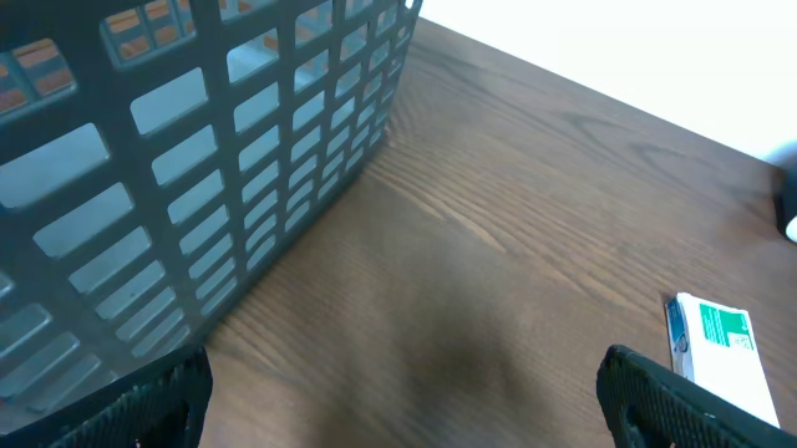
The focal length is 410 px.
Along the line the hand is pointing, how far ahead of the fingertips does the basket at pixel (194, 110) lie (centimeters)?
=> 6.4 centimeters
Should the TCP slide left or right to align with the basket?
=> left
In the tool frame, what's the up-or-down component of the offset to the basket from the tool axis (centimeters)?
=> 4.8 centimeters up
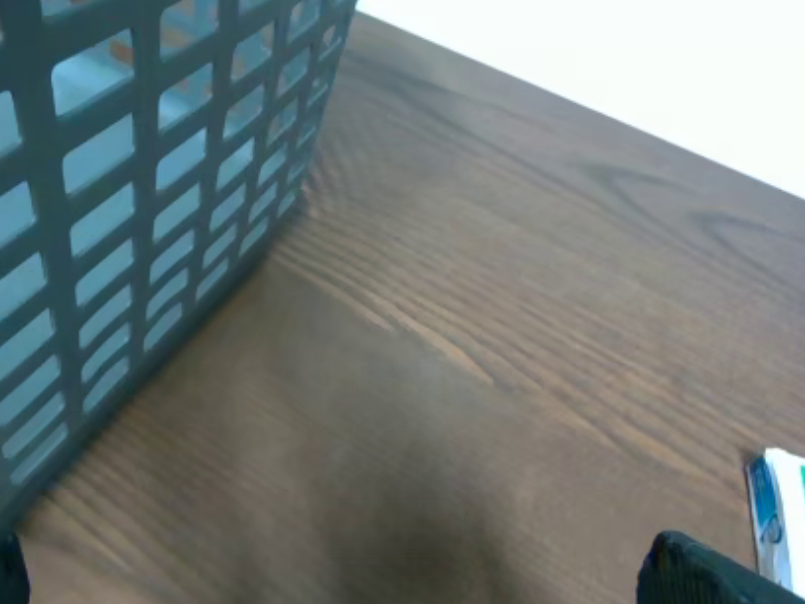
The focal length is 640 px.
Along the line the hand is pointing, how far ahead of the fingertips does the basket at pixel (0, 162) lie (centimeters)?
=> 6.4 centimeters
Should the TCP slide left or right to align with the basket?
=> left
In the tool frame, what's the up-or-down component of the offset to the basket from the tool axis (centimeters)?
=> 4.7 centimeters up
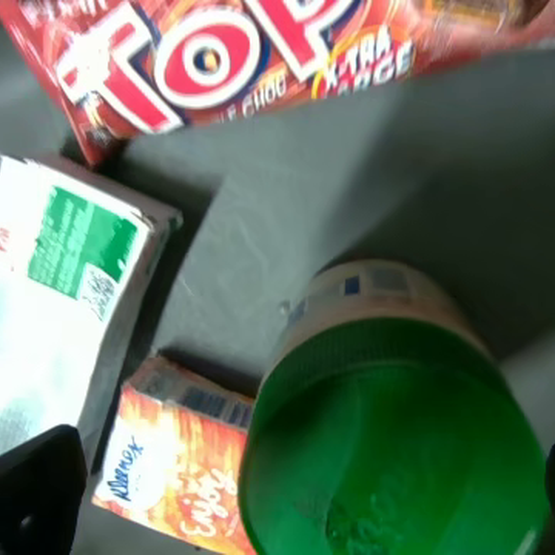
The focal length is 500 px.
Along the line the hand is pointing, how far ahead of the fingertips does the white-and-green carton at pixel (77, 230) lie (centimeters)?
=> 7.5 centimeters
Should the TCP slide left or right to align with the white-and-green carton?
=> left
In the tool frame, what's the up-or-down component of the offset to the red snack wrapper at pixel (148, 67) from the tool axis (centimeters)?
=> 6.4 centimeters up
